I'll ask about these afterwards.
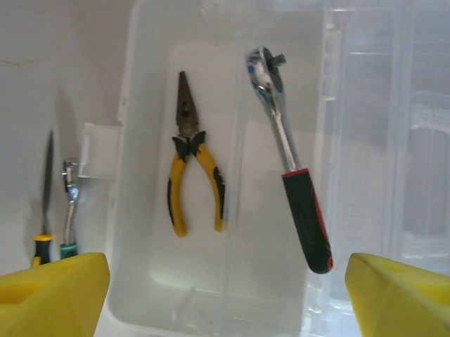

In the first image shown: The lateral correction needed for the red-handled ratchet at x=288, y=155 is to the right.
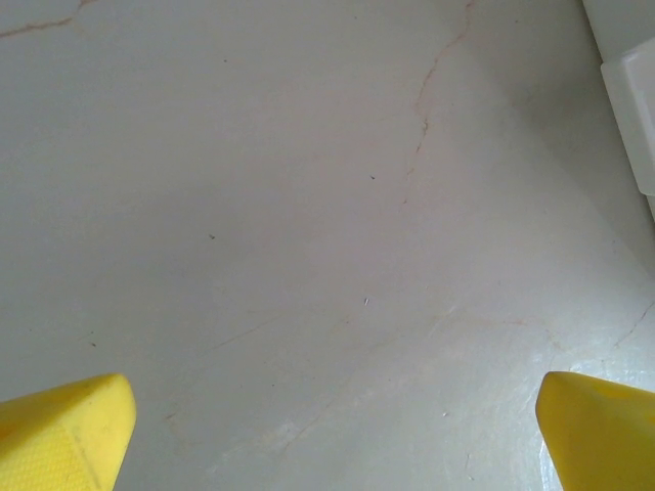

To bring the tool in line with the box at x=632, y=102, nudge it right.
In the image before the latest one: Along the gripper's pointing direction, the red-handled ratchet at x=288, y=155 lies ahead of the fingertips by ninety-two millimetres.
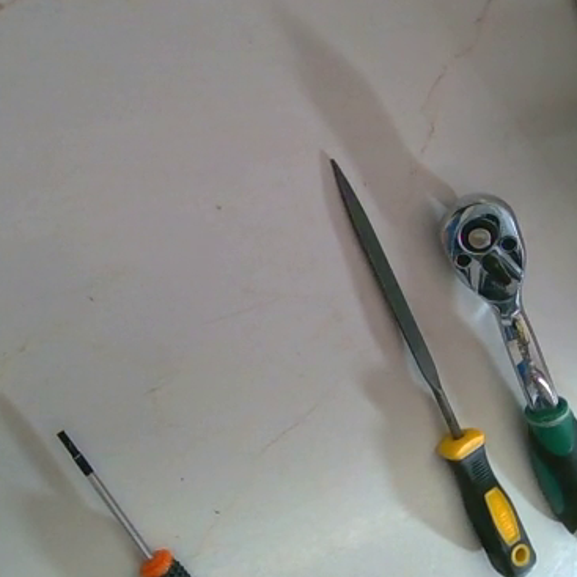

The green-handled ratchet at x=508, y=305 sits one hundred sixty-seven millimetres from the gripper's fingertips.
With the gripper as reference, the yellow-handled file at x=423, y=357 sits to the right.
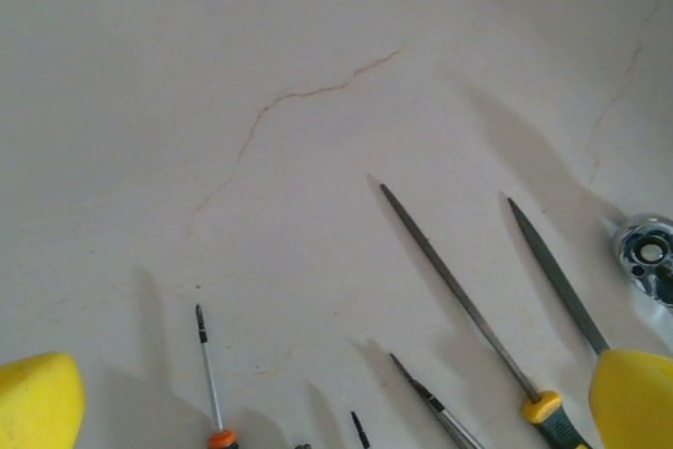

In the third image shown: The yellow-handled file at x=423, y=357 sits two hundred thirty-two millimetres from the camera.
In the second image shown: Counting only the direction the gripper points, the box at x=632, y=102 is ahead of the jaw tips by sixty-three millimetres.
